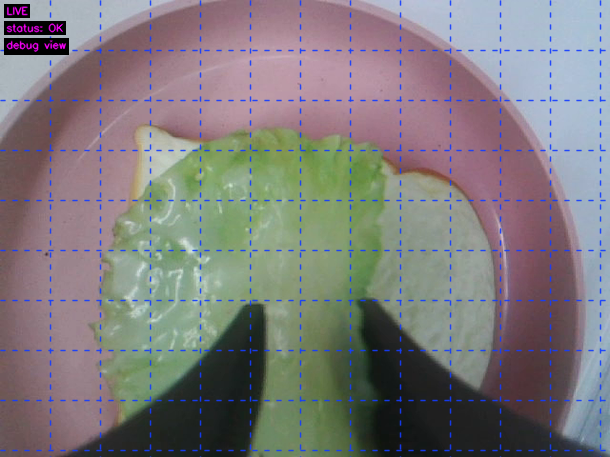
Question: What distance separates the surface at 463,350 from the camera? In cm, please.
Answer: Around 20.0 cm.

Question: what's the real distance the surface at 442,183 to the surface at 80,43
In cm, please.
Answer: approx 13.6 cm

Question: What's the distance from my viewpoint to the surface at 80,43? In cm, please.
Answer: The surface at 80,43 sits about 20.0 cm away.

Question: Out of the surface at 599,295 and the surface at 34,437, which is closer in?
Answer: The surface at 34,437 is closest.

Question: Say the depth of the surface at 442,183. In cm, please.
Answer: About 20.6 cm from the camera.

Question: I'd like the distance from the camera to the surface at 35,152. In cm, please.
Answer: 19.3 cm.

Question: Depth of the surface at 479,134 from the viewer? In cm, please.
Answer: The surface at 479,134 sits about 21.6 cm away.

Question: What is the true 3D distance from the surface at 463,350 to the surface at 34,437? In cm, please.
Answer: It comes to 14.9 cm.

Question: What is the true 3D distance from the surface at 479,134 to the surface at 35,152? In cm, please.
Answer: Somewhere around 15.7 cm.

